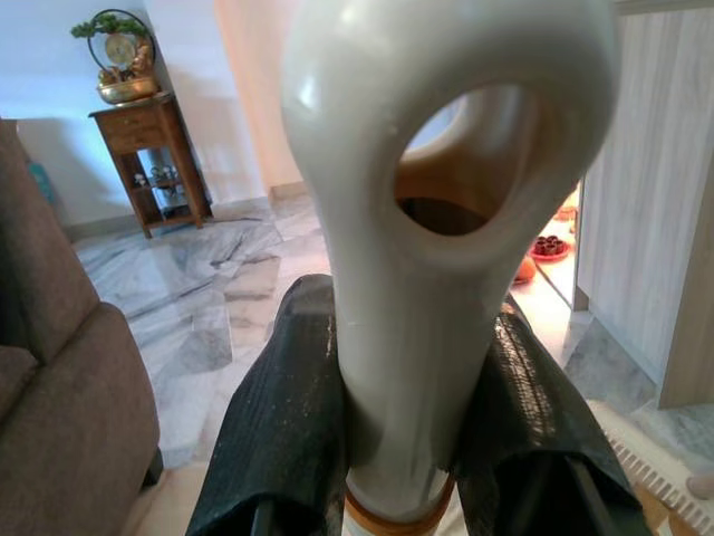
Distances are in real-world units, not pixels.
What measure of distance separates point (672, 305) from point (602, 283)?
0.265m

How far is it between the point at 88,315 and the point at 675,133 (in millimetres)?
1114

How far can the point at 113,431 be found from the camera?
0.838m

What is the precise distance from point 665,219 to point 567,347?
455 millimetres

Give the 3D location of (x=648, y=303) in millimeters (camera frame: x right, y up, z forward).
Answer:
(594, -76, 943)

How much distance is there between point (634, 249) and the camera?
963 mm

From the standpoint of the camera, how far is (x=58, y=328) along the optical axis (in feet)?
2.604

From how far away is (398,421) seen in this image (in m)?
0.064

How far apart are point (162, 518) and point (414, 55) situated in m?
1.147

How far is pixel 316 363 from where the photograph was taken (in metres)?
0.068

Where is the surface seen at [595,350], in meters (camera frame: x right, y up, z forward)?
(0.594, -0.214, 1.161)

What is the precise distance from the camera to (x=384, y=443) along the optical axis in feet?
0.221

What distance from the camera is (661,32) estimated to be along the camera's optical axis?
0.783 meters

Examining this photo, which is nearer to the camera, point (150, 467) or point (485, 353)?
point (485, 353)

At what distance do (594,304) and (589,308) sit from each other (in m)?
0.052

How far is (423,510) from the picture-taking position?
3.09 inches

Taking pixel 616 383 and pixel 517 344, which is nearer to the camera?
pixel 517 344

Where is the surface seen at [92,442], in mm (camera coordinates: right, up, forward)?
(-475, -307, 786)

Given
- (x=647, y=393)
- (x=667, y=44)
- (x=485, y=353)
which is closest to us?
(x=485, y=353)

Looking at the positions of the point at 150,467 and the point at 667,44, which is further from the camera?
the point at 150,467

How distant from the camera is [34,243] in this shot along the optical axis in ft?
2.565

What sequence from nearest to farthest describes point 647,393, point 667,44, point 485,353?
point 485,353 < point 667,44 < point 647,393

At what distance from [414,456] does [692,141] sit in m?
0.903
